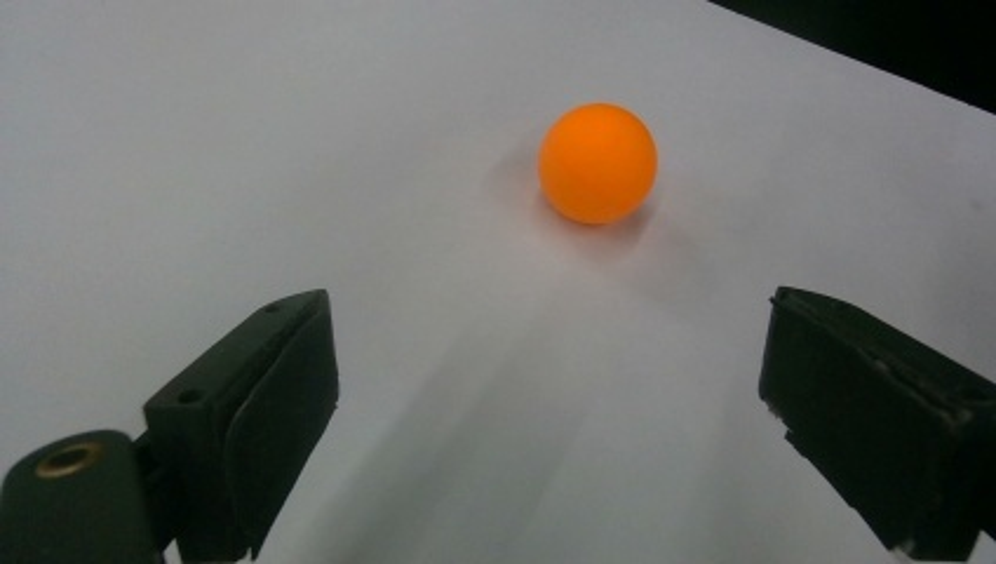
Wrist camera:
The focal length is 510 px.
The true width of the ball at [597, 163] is 0.04 m.
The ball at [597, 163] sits 0.16 m from the camera.
